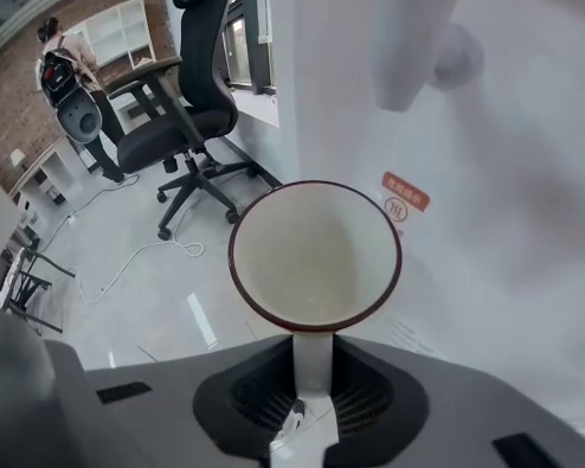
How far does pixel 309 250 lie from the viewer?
4.04 inches

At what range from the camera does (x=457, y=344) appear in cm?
9.4

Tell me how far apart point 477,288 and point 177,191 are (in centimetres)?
144.8

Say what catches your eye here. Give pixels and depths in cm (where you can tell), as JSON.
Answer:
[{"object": "cup", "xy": [316, 257], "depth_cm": 10.1}, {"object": "red-tipped tap", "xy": [413, 18]}]

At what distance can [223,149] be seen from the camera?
56.50 inches

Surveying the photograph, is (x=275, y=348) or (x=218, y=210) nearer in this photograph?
(x=275, y=348)

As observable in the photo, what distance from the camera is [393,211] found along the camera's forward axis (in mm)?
111

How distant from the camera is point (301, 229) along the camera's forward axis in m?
0.107

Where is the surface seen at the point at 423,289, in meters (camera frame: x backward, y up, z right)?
(-0.113, -0.043, 0.102)

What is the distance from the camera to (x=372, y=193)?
0.393 ft

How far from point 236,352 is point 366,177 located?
0.132 metres

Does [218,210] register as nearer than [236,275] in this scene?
No

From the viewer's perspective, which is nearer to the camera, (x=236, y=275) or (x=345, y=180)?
(x=236, y=275)

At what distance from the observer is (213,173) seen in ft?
3.370

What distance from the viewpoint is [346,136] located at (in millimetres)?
108

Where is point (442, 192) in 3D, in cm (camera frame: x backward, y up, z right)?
(-7.5, 2.4, 7.8)

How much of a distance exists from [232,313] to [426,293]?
0.667m

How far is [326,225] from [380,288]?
48mm
